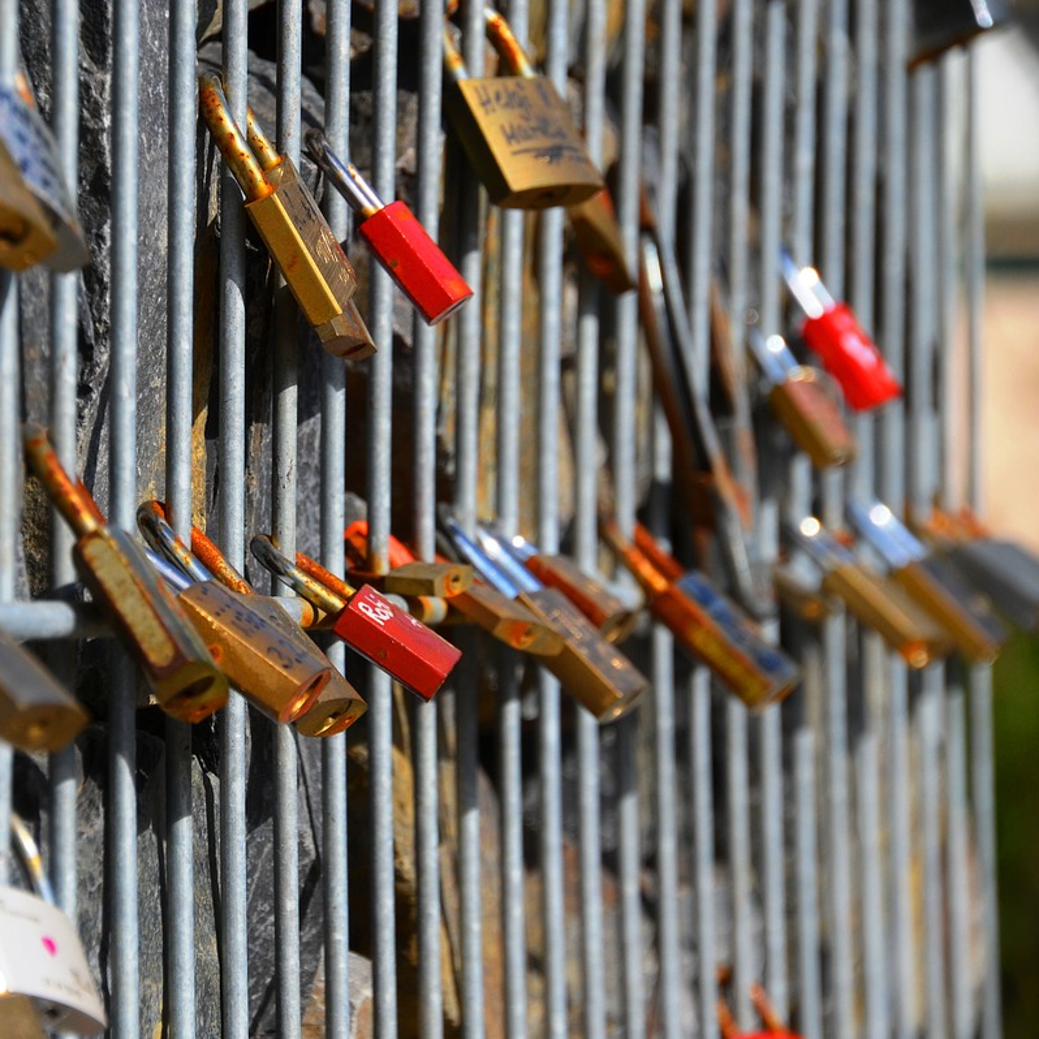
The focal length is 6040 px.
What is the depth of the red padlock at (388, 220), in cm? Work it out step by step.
Edges: (311, 131), (454, 311)
Real size: about 5.4 cm
Size in pixels = sqrt((454 - 311)^2 + (311 - 131)^2) = 230 px
Depth = focal length * real size / size in pixels = 6040 * 5.4 / 230 = 141.8 cm
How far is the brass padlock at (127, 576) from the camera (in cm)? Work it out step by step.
Edges: (33, 429), (207, 716)
Real size: about 7.4 cm
Size in pixels = sqrt((207 - 33)^2 + (716 - 429)^2) = 336 px
Depth = focal length * real size / size in pixels = 6040 * 7.4 / 336 = 133.0 cm
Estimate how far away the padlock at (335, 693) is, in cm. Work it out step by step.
Edges: (149, 500), (345, 730)
Real size: about 6.8 cm
Size in pixels = sqrt((345 - 149)^2 + (730 - 500)^2) = 302 px
Depth = focal length * real size / size in pixels = 6040 * 6.8 / 302 = 136.0 cm
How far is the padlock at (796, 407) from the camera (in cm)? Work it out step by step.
Edges: (755, 330), (829, 468)
Real size: about 4.2 cm
Size in pixels = sqrt((829 - 755)^2 + (468 - 330)^2) = 157 px
Depth = focal length * real size / size in pixels = 6040 * 4.2 / 157 = 161.6 cm
